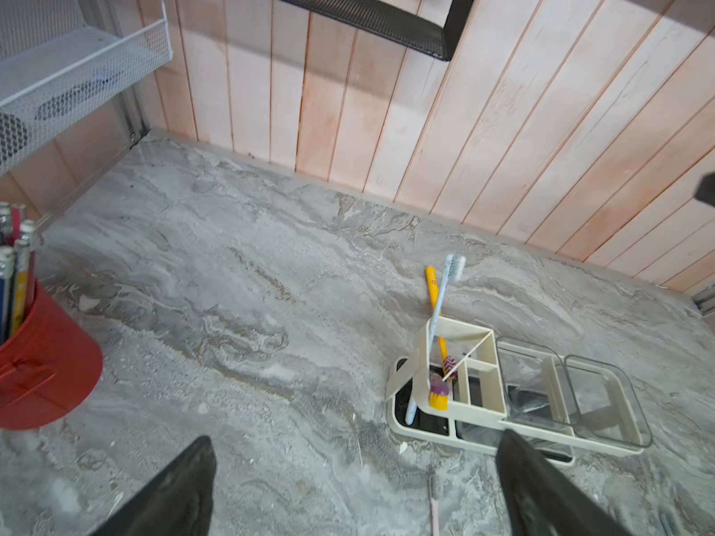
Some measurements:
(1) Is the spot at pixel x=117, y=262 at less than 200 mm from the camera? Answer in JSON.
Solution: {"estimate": false}
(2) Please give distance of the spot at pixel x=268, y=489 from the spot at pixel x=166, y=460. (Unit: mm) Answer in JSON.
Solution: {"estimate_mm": 97}
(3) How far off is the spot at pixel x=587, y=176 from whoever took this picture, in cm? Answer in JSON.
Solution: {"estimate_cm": 50.3}
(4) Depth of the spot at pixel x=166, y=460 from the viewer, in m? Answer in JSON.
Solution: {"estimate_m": 0.272}
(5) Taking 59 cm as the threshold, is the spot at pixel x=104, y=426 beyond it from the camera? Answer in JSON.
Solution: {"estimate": false}
